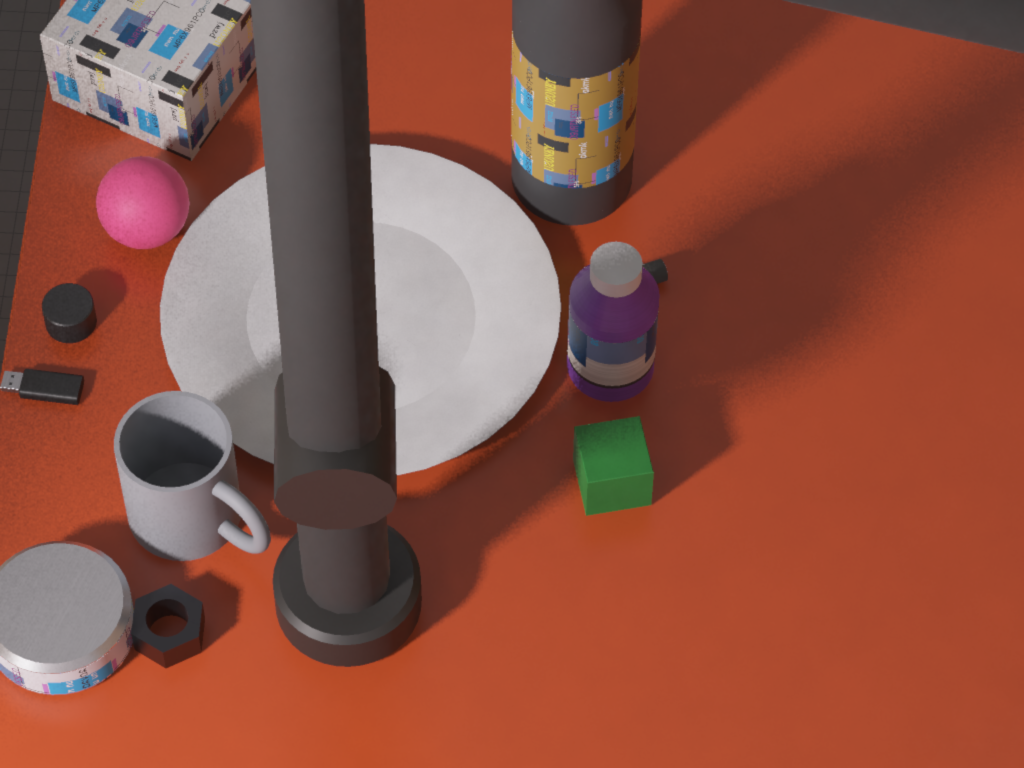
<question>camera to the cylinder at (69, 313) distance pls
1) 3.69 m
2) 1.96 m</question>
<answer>2</answer>
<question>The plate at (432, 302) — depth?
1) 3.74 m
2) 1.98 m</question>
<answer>2</answer>
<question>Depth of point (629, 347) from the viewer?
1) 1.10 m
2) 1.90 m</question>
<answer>2</answer>
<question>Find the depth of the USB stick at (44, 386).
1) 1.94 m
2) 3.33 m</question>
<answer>1</answer>
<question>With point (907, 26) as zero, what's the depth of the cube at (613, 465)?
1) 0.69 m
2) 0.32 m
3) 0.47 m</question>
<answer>3</answer>
